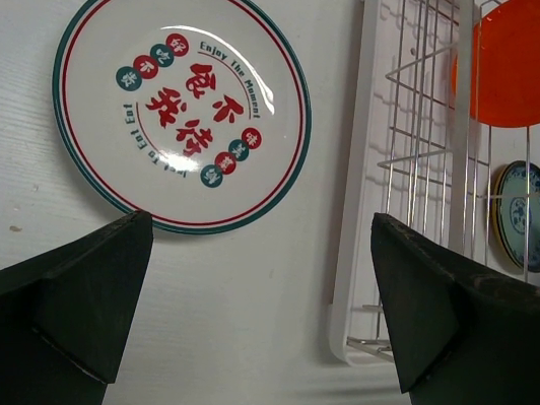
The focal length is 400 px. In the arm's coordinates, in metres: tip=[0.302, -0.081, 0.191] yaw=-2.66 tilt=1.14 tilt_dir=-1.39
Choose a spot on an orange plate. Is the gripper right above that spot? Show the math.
Orange plate: pixel (530, 55)
Spot straight below the gripper: (140, 231)
Gap right in the image ≈ 0.348 m
Gap up in the image ≈ 0.183 m
Image right, in the arm's axes = (cos(yaw), sin(yaw)) = (cos(-2.66), sin(-2.66)) = (-0.886, -0.463)
Image up, in the arm's axes = (-sin(yaw), cos(yaw)) = (0.463, -0.886)
Move = gap right * image right + gap up * image up = 0.348 * (-0.886, -0.463) + 0.183 * (0.463, -0.886) = (-0.224, -0.323) m
Goal = tip + move = (0.302, -0.081) + (-0.224, -0.323) = (0.078, -0.404) m
Distance to move = sqrt((-0.224)^2 + (-0.323)^2) = 0.393 m
Lined up (within 0.02 m)? 0.393 >= 0.02, so no
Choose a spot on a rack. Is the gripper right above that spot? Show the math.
Rack: pixel (403, 132)
Spot straight below the gripper: (140, 231)
Gap right in the image ≈ 0.251 m
Gap up in the image ≈ 0.106 m
Image right, in the arm's axes = (cos(yaw), sin(yaw)) = (cos(-2.66), sin(-2.66)) = (-0.886, -0.463)
Image up, in the arm's axes = (-sin(yaw), cos(yaw)) = (0.463, -0.886)
Move = gap right * image right + gap up * image up = 0.251 * (-0.886, -0.463) + 0.106 * (0.463, -0.886) = (-0.173, -0.210) m
Goal = tip + move = (0.302, -0.081) + (-0.173, -0.210) = (0.129, -0.291) m
Distance to move = sqrt((-0.173)^2 + (-0.210)^2) = 0.272 m
Lined up (within 0.02 m)? 0.272 >= 0.02, so no
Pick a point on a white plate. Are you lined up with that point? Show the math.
White plate: pixel (182, 102)
Spot straight below the gripper: (140, 231)
Gap right in the image ≈ 0.021 m
Gap up in the image ≈ 0.100 m
Image right, in the arm's axes = (cos(yaw), sin(yaw)) = (cos(-2.66), sin(-2.66)) = (-0.886, -0.463)
Image up, in the arm's axes = (-sin(yaw), cos(yaw)) = (0.463, -0.886)
Move = gap right * image right + gap up * image up = 0.021 * (-0.886, -0.463) + 0.100 * (0.463, -0.886) = (0.028, -0.098) m
Goal = tip + move = (0.302, -0.081) + (0.028, -0.098) = (0.330, -0.179) m
Distance to move = sqrt(0.028^2 + (-0.098)^2) = 0.102 m
Lined up (within 0.02 m)? 0.102 >= 0.02, so no
